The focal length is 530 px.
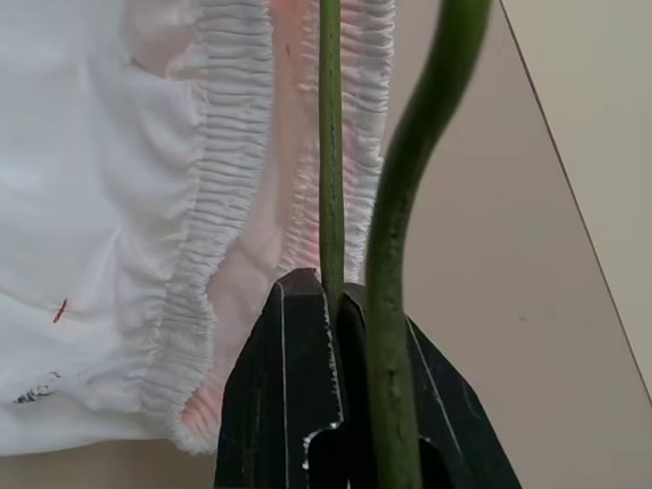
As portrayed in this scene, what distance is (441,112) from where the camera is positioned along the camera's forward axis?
6.9cm

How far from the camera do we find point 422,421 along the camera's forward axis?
0.062 m

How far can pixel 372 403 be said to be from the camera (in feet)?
0.208

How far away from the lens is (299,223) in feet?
0.397

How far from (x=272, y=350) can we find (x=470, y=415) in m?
0.026

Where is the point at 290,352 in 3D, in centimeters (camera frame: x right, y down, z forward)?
(-0.5, 1.4, 6.7)

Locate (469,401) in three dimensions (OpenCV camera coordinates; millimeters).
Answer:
(18, 20, 66)

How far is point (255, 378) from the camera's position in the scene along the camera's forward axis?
0.064 metres

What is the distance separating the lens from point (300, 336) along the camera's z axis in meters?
0.069

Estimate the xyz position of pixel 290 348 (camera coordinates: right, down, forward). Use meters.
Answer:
(-0.005, 0.013, 0.067)

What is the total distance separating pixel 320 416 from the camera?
0.197 ft

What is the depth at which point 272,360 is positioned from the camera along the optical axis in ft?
0.216

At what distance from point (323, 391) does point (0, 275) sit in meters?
0.122

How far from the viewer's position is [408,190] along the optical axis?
6.6 cm
